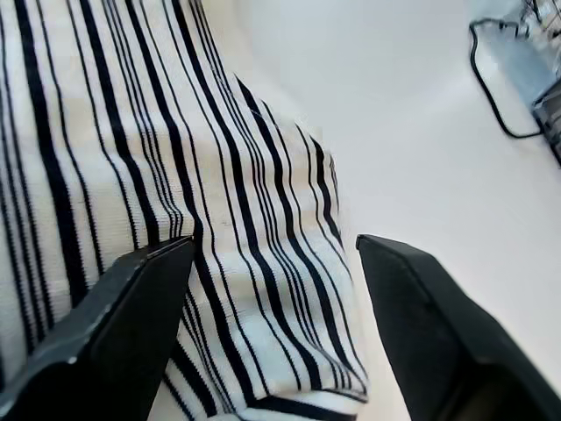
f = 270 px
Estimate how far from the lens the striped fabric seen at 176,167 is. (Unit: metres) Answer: 0.111m
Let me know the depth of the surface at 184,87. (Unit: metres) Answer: 0.130m
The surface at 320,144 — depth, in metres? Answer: 0.171m
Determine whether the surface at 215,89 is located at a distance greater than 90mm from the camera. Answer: Yes
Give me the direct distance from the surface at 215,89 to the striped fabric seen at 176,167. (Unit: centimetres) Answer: 5.6cm
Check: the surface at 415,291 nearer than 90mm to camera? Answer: Yes
